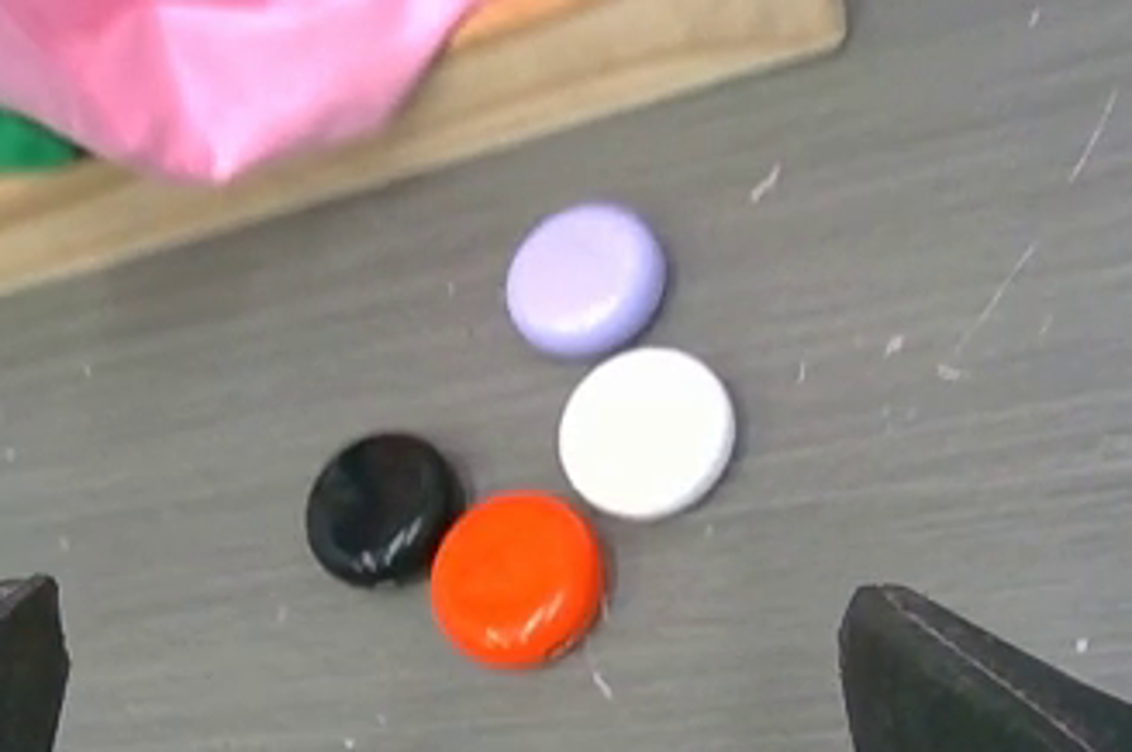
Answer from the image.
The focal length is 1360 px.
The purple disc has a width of 5 centimetres.
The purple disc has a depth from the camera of 40 centimetres.
